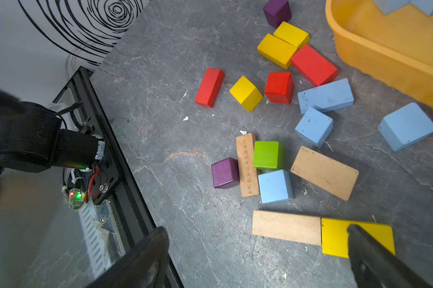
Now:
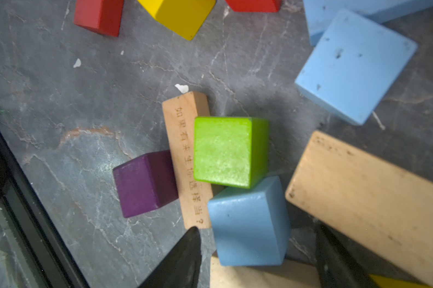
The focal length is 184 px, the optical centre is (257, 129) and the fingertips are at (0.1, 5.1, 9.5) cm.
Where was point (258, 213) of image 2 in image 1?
[280, 177]
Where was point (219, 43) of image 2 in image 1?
[263, 114]
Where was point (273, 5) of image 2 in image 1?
[287, 101]
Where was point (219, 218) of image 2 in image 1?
[263, 181]
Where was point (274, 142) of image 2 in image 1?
[286, 156]
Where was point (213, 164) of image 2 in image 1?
[261, 159]
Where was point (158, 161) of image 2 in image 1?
[233, 162]
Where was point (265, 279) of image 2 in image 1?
[281, 216]
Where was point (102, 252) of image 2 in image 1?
[181, 224]
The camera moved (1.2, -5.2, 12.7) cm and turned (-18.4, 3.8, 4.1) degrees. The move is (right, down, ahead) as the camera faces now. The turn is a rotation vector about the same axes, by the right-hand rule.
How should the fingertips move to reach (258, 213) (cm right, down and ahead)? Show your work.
Same point in image 1: (280, 177)
Lens distortion: small
Without the rotation = (280, 177) rotated by (18.4, -3.8, -4.1) degrees = (268, 116)
Disparity in y = 116 - 213 = -97 px
Pixels from centre = 116 - 129 = -13 px
Depth = (focal length · move down - pixels from centre · move ahead) / disparity = (184 · (-5.2) - (-13) · 12.7) / (-97) = (-956.8 - (-165.1)) / (-97) = -791.7 / (-97) = 8.2 cm
Right of the camera ≈ 0.1 cm
Down from the camera ≈ 3.5 cm
From the fingertips = (right, down, depth) - fingertips = (0.1, 3.5, 8.2) - (0.1, 5.1, 9.5) = (0.0, -1.6, -1.3) cm
Would closing now pinch that exact spot? no
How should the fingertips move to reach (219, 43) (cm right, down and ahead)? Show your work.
Same point in image 1: (263, 114)
Lens distortion: small
Without the rotation = (263, 114) rotated by (18.4, -3.8, -4.1) degrees = (247, 51)
Disparity in x = 247 - 219 = 28 px
Pixels from centre = 247 - 257 = -10 px
Depth = (focal length · move right - pixels from centre · move ahead) / disparity = (184 · 1.2 - (-10) · 12.7) / 28 = (220.8 - (-127)) / 28 = 347.8 / 28 = 12.4 cm
Right of the camera ≈ -2.5 cm
Down from the camera ≈ -5.4 cm
From the fingertips = (right, down, depth) - fingertips = (-2.5, -5.4, 12.4) - (0.1, 5.1, 9.5) = (-2.6, -10.5, 2.9) cm
Would closing now pinch that exact spot? no
